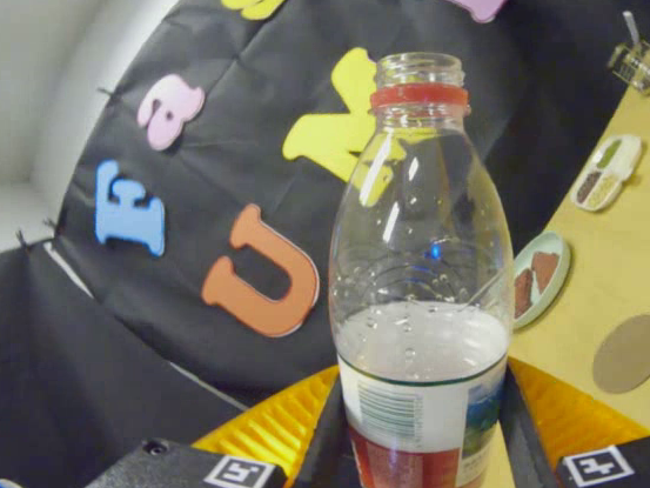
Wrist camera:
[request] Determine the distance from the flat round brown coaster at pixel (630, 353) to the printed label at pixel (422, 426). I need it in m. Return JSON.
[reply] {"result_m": 0.283}
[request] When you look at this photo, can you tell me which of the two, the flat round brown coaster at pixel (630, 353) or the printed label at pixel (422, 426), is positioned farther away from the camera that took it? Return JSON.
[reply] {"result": "flat round brown coaster"}
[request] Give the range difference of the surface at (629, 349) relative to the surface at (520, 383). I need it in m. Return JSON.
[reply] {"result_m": 0.142}
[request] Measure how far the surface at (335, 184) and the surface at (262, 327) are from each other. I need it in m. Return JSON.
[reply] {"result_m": 0.450}
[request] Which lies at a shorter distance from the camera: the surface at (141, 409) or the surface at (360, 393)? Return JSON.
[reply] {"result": "surface at (360, 393)"}
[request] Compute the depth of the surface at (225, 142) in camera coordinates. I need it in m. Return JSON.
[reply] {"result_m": 0.940}
